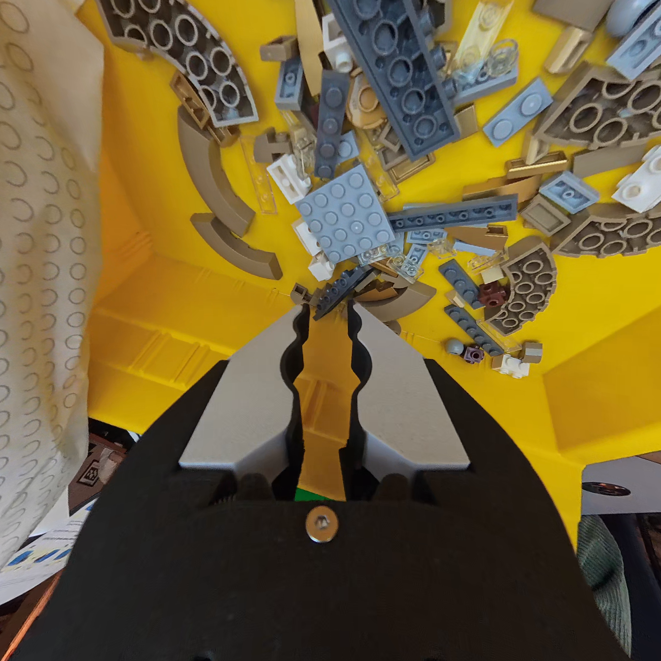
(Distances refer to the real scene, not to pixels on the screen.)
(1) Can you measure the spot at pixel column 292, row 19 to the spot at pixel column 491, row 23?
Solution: 6cm
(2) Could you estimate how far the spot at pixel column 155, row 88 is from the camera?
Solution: 11cm
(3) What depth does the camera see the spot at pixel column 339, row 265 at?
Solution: 15cm
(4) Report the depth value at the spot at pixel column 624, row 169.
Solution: 9cm
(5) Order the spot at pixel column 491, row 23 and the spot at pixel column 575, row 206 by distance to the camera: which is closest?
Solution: the spot at pixel column 491, row 23
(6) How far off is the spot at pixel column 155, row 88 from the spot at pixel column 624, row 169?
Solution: 17cm
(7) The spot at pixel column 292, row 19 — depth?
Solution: 8cm
